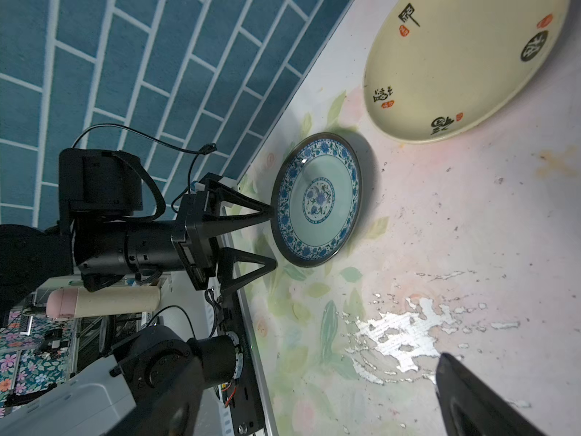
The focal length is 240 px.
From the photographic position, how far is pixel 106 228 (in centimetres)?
25.7

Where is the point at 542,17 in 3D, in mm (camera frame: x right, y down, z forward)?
(175, -130, 158)

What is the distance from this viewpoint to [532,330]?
0.14m

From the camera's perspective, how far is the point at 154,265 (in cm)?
25.7

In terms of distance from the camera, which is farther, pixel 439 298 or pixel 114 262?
pixel 114 262

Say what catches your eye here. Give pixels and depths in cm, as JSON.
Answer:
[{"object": "blue-patterned plate", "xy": [319, 200], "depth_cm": 29.8}, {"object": "cream-yellow plate", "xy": [458, 68], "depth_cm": 19.8}]

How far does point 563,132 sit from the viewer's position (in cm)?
14.6

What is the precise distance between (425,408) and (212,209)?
0.24 metres

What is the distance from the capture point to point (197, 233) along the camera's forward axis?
23.4 cm

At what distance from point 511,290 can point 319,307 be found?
0.18m

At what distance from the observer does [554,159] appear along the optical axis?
0.482ft

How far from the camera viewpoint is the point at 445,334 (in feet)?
0.59

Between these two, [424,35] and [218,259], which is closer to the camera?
[424,35]

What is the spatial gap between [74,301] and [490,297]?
2.608ft

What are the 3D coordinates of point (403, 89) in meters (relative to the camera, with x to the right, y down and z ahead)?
(0.111, -0.116, 0.232)

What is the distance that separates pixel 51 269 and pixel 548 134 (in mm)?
397

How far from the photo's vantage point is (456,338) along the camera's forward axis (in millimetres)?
175

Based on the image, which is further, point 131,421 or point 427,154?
point 427,154
